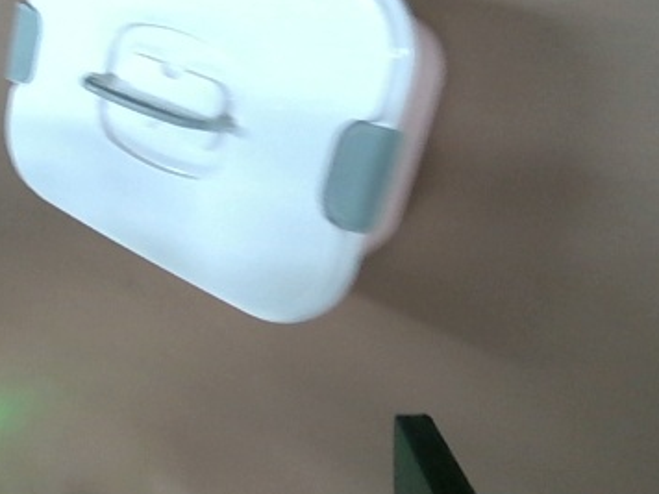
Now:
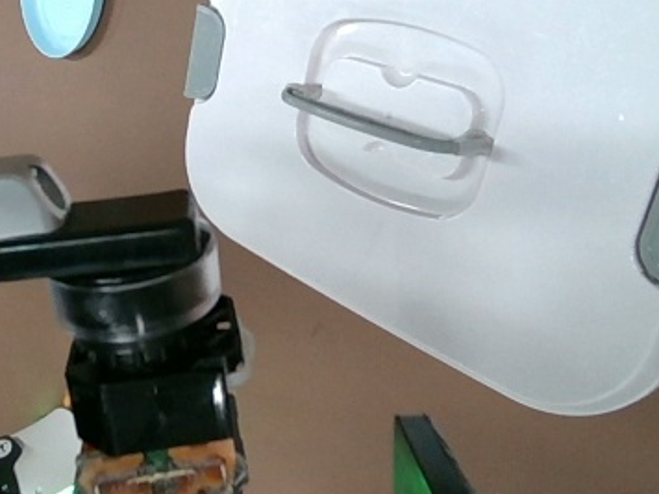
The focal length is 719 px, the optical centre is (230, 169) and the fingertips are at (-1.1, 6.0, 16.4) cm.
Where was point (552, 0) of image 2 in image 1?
[270, 19]
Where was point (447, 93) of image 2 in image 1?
[206, 85]
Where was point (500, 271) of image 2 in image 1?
[238, 217]
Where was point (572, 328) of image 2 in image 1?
[282, 256]
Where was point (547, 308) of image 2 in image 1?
[266, 243]
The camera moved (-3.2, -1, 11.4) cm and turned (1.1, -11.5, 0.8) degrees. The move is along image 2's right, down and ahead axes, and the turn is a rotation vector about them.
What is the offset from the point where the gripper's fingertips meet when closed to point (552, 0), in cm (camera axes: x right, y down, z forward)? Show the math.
Match in image 1: (270, 19)
Lens distortion: small
Corrected for the turn = (270, 19) rotated by (-1.1, 11.5, -0.8) degrees = (416, 27)
Parallax in x = 416 - 552 = -136 px
Pixels from centre = 416 - 230 = 186 px
Depth = (focal length × move right - pixels from centre × move ahead) / parallax = (719 × (-3.2) - 186 × 11.4) / (-136) = (-2300.8 - 2120.4) / (-136) = -4421.2 / (-136) = 32.5 cm
Right of the camera ≈ 14.7 cm
Down from the camera ≈ -7.7 cm
Offset = (right, down, depth) - fingertips = (14.7, -7.7, 32.5) - (-1.1, 6.0, 16.4) = (15.8, -13.7, 16.1) cm
If I closed now, would that point be between the fingertips? no
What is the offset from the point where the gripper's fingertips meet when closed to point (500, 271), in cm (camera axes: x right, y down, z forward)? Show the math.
Match in image 1: (238, 217)
Lens distortion: small
Corrected for the turn = (238, 217) rotated by (-1.1, 11.5, -0.8) degrees = (386, 231)
Parallax in x = 386 - 500 = -114 px
Pixels from centre = 386 - 230 = 156 px
Depth = (focal length × move right - pixels from centre × move ahead) / parallax = (719 × (-3.2) - 156 × 11.4) / (-114) = (-2300.8 - 1778.4) / (-114) = -4079.2 / (-114) = 35.8 cm
Right of the camera = (x - centre x) × depth / focal length = (500 - 230) × 35.8 / 719 = 13.4 cm
Down from the camera = (y - centre y) × depth / focal length = (271 - 169) × 35.8 / 719 = 5.1 cm
Offset = (right, down, depth) - fingertips = (13.4, 5.1, 35.8) - (-1.1, 6.0, 16.4) = (14.5, -0.9, 19.4) cm
If I closed now, would that point be between the fingertips? no
